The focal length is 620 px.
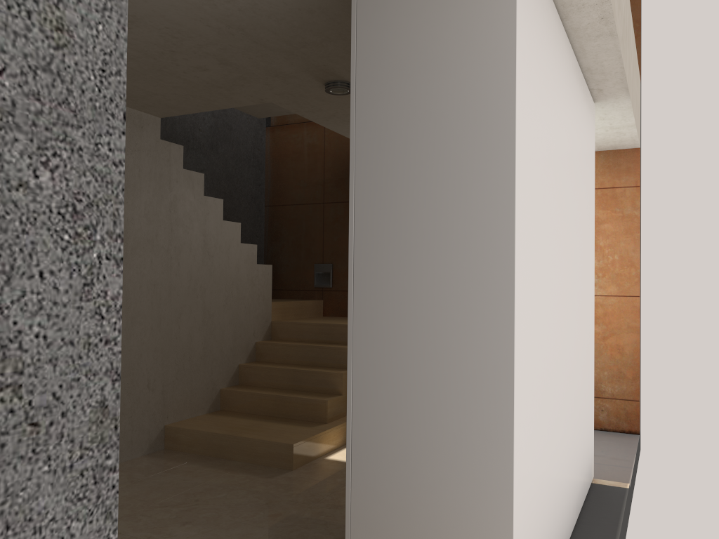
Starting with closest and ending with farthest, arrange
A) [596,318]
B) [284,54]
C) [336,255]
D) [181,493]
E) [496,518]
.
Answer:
[496,518]
[284,54]
[181,493]
[596,318]
[336,255]

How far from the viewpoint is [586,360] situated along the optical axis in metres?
3.74

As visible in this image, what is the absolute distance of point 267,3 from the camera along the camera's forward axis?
2729 mm

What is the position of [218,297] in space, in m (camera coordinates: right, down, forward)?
(-1.20, 0.24, 5.29)

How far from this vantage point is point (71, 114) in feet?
0.84

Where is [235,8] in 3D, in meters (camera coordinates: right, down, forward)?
(-0.55, -1.17, 2.78)

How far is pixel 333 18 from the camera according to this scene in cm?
288

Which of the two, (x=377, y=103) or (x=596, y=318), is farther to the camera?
(x=596, y=318)

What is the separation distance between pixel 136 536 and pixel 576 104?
316cm

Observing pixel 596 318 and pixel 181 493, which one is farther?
pixel 596 318

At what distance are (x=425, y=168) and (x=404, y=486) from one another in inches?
43.0

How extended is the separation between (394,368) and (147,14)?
6.54 feet

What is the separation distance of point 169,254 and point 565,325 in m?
3.05

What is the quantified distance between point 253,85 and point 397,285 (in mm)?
2232

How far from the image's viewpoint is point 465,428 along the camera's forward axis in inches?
80.7

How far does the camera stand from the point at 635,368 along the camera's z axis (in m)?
5.48

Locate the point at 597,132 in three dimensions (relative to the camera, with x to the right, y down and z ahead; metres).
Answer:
(1.90, -1.09, 4.99)

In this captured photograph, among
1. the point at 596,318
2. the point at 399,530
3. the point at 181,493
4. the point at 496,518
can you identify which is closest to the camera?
the point at 496,518

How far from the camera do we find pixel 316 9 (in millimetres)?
2785

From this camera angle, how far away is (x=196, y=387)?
504 centimetres

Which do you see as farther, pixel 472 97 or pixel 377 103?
pixel 377 103

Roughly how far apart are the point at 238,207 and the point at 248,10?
4127 millimetres

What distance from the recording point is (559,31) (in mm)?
2808
